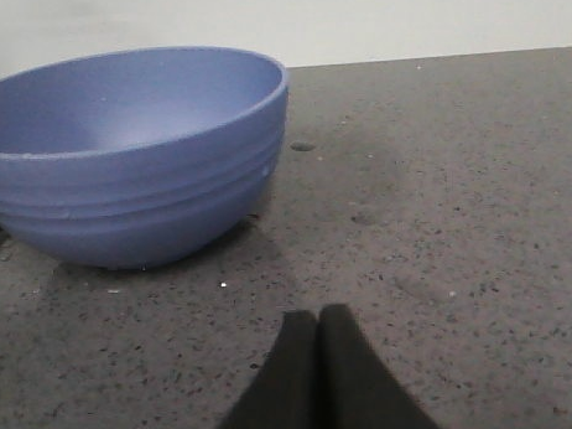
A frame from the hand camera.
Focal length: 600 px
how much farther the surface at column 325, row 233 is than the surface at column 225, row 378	0.075 meters.
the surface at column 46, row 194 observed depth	0.219 meters.
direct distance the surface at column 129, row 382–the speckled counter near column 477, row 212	0.177 meters.
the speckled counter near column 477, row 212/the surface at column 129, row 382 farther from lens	The speckled counter near column 477, row 212.
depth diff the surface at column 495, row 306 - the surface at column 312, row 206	-0.082 meters.
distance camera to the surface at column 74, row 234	0.231 meters.
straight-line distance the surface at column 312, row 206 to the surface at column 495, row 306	0.113 meters.
